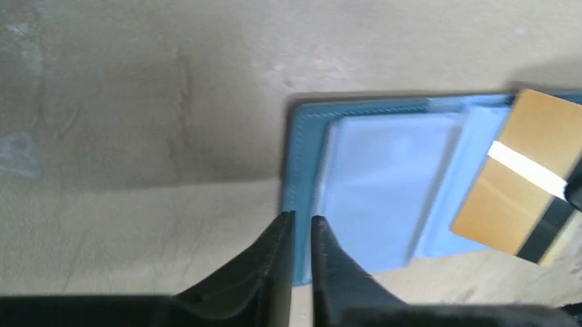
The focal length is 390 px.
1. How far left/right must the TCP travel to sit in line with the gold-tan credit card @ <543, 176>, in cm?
right 11.2
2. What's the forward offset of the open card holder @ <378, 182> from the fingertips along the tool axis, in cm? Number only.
2.6
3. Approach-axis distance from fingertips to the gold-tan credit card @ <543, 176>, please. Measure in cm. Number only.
3.5
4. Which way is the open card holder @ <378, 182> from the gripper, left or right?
right
